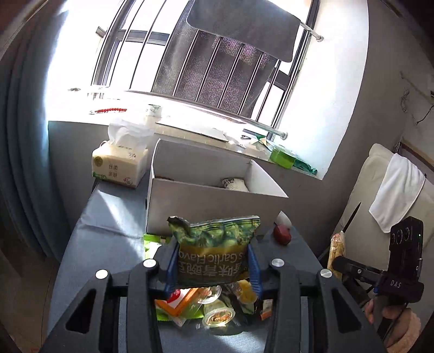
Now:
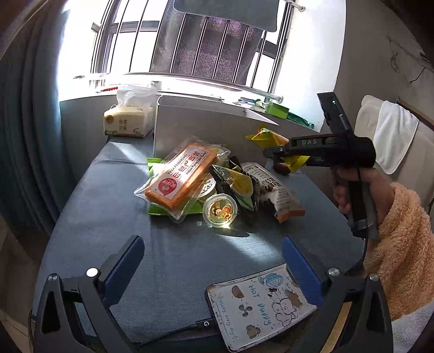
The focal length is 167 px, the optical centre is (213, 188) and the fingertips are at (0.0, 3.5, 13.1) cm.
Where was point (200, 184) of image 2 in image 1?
[205, 291]
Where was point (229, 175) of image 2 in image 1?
[238, 287]
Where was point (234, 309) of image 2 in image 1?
out of view
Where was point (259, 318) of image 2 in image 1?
out of view
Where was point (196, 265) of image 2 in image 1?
out of view
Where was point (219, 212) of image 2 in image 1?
[218, 319]
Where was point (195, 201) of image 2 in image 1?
[197, 309]
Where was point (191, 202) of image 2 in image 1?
[194, 310]
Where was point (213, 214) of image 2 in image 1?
[212, 320]
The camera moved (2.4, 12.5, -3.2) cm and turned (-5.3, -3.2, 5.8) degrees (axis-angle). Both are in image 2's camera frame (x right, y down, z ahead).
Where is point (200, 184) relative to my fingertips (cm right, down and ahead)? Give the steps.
Same point in image 1: (205, 291)
Lens distortion: too large to triangulate
Estimated depth ≈ 23.7 cm
Right of the camera = (x - centre x) × depth / focal length = (200 - 213) × 23.7 / 167 = -1.8 cm
Down from the camera = (y - centre y) × depth / focal length = (184 - 188) × 23.7 / 167 = -0.6 cm
From the fingertips = (right, down, depth) - fingertips = (-1.8, -0.6, 23.7) - (0.0, 3.5, 13.1) = (-1.8, -4.1, 10.6) cm
Between the fingers? no
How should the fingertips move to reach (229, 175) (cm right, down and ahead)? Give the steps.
Same point in image 1: (238, 287)
Lens distortion: too large to triangulate
Estimated depth ≈ 22.5 cm
Right of the camera = (x - centre x) × depth / focal length = (229 - 213) × 22.5 / 167 = 2.2 cm
Down from the camera = (y - centre y) × depth / focal length = (175 - 188) × 22.5 / 167 = -1.8 cm
From the fingertips = (right, down, depth) - fingertips = (2.2, -1.8, 22.5) - (0.0, 3.5, 13.1) = (2.2, -5.3, 9.4) cm
Between the fingers? no
